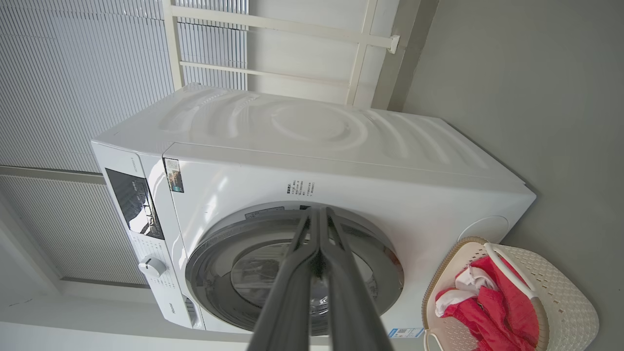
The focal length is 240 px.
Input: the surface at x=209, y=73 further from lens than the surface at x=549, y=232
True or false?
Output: True
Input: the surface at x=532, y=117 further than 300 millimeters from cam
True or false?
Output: True
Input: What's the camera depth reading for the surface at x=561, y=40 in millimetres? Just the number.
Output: 431
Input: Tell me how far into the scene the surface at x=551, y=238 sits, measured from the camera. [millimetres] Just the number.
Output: 429
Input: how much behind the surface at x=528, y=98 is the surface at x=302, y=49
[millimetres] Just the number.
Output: 639
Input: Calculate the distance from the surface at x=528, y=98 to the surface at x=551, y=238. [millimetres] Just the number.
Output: 293
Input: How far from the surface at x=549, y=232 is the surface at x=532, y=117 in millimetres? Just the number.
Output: 237
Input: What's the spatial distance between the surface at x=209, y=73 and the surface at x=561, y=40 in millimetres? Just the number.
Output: 1273
